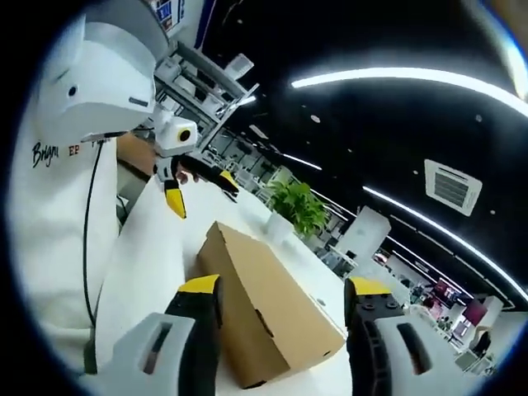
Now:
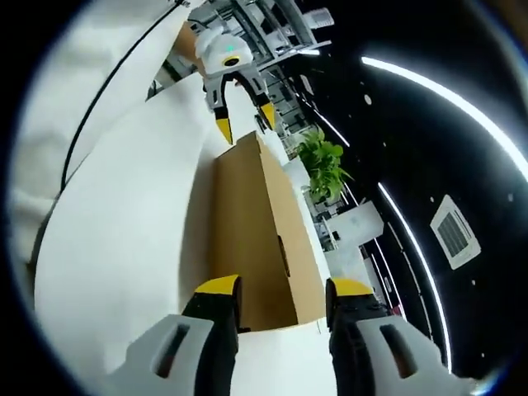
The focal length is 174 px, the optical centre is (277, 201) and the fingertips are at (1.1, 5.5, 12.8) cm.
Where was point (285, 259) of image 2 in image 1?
[265, 325]
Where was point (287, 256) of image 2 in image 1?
[266, 323]
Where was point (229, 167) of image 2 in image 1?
[209, 258]
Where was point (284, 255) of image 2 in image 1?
[263, 322]
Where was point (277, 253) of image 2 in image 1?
[258, 323]
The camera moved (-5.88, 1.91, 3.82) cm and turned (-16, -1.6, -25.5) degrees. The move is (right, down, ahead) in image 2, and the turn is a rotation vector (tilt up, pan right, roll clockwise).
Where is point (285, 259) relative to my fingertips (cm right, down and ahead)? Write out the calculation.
Match in image 1: (265, 325)
Lens distortion: too large to triangulate
Depth ≈ 14.4 cm
Right of the camera ≈ 0.6 cm
Down from the camera ≈ 5.0 cm
Offset = (right, down, depth) − fingertips = (0.6, 5.0, 14.4) − (1.1, 5.5, 12.8) = (-0.5, -0.5, 1.6) cm
Between the fingers? no
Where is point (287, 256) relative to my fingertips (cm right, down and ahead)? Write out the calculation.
Match in image 1: (266, 323)
Lens distortion: too large to triangulate
Depth ≈ 15.1 cm
Right of the camera ≈ 0.9 cm
Down from the camera ≈ 5.0 cm
Offset = (right, down, depth) − fingertips = (0.9, 5.0, 15.1) − (1.1, 5.5, 12.8) = (-0.2, -0.5, 2.3) cm
Between the fingers? no
